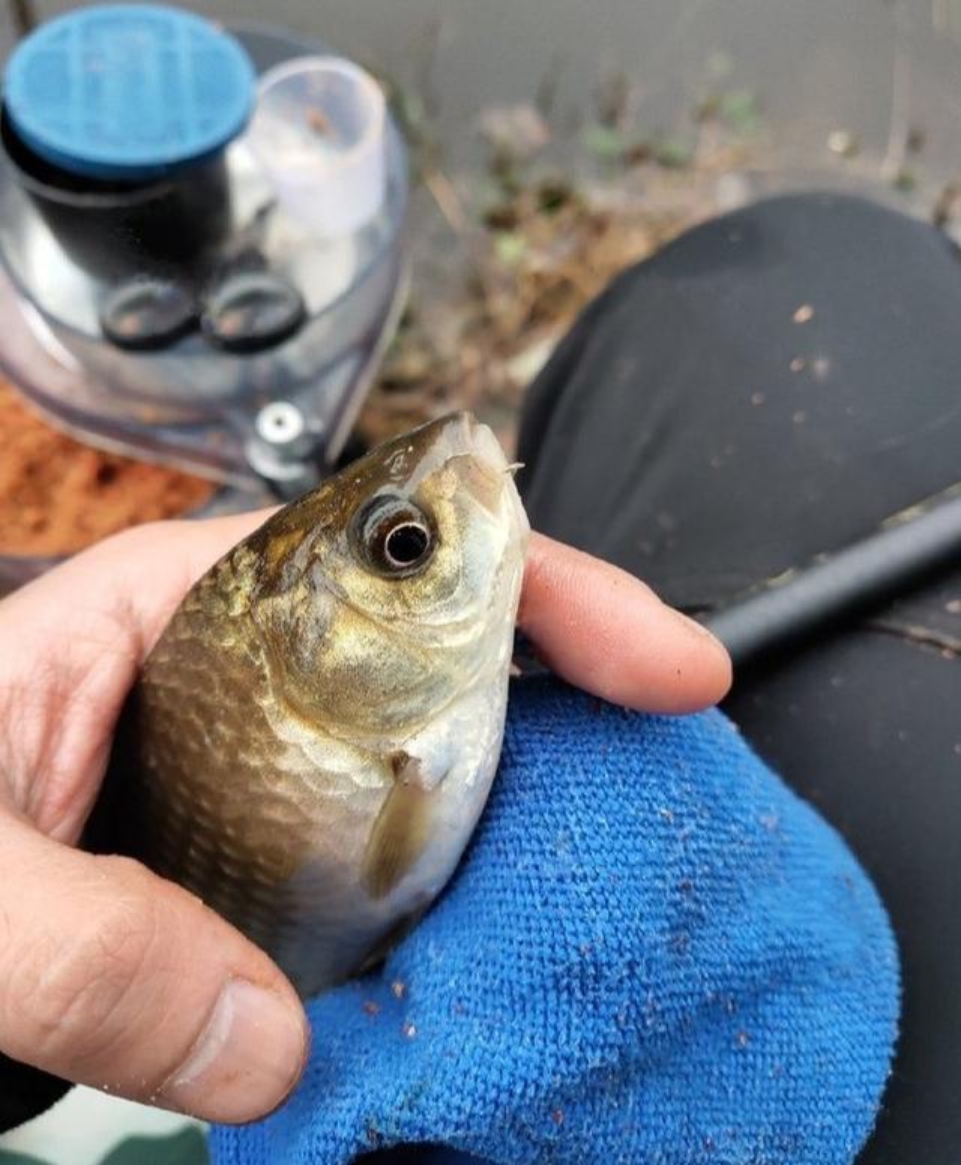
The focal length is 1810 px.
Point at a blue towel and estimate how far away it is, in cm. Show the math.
Location: (616, 967)
Opposite edges: (213, 1135), (868, 883)
Size in the image = √((868 - 213)² + (1135 - 883)²) = 702 px
True size ≈ 11.1 cm
Depth = focal length × true size / size in the image = 1810 × 11.1 / 702 = 28.6 cm
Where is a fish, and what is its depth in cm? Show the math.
Location: (332, 706)
Opposite edges: (233, 922), (463, 413)
Size in the image = √((463 - 233)² + (922 - 413)²) = 559 px
True size ≈ 8.8 cm
Depth = focal length × true size / size in the image = 1810 × 8.8 / 559 = 28.5 cm
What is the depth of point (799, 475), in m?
0.357
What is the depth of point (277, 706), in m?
0.285
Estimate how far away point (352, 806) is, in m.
0.288
